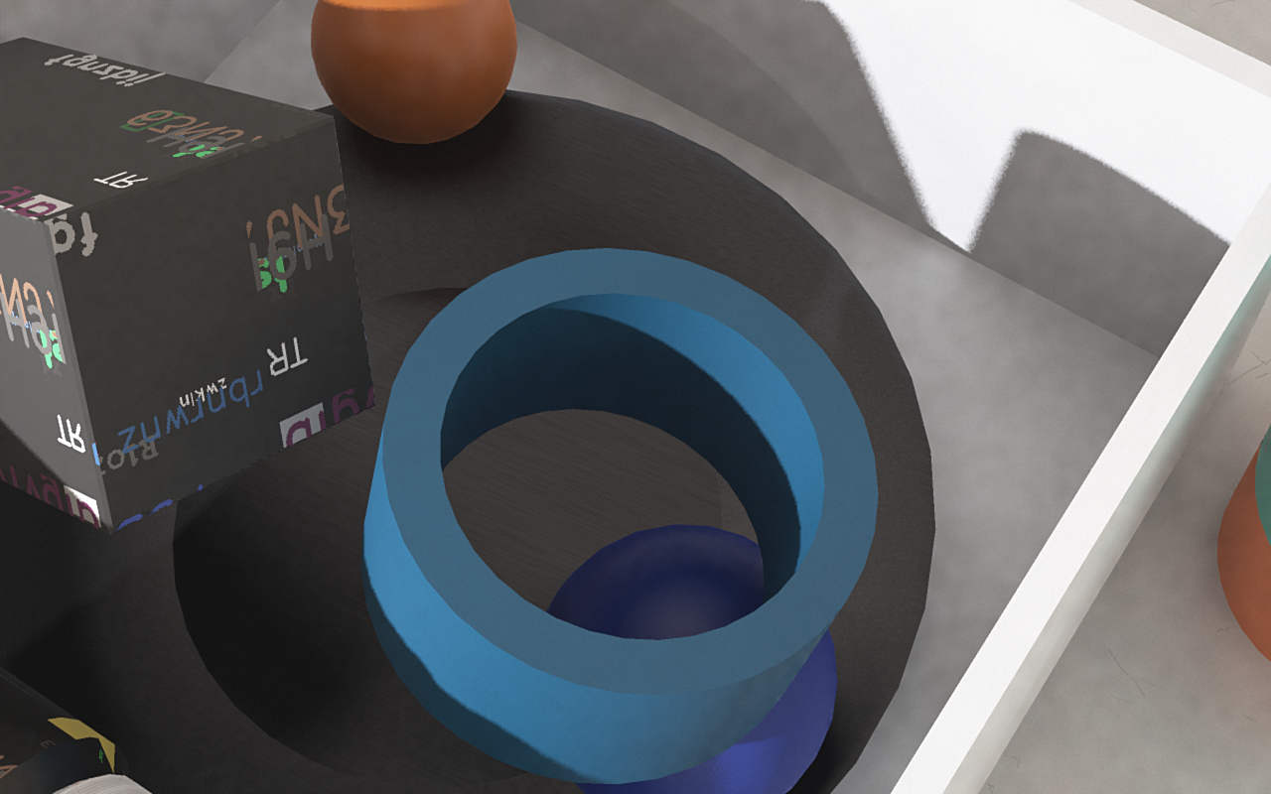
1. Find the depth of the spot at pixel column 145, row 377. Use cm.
The spot at pixel column 145, row 377 is at a depth of 41.4 centimeters.
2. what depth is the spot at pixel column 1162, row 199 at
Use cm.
The z-distance from the camera to the spot at pixel column 1162, row 199 is 51.3 centimeters.
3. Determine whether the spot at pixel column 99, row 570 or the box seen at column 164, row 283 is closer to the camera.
When the spot at pixel column 99, row 570 and the box seen at column 164, row 283 are compared by distance to the camera, the closer is the box seen at column 164, row 283.
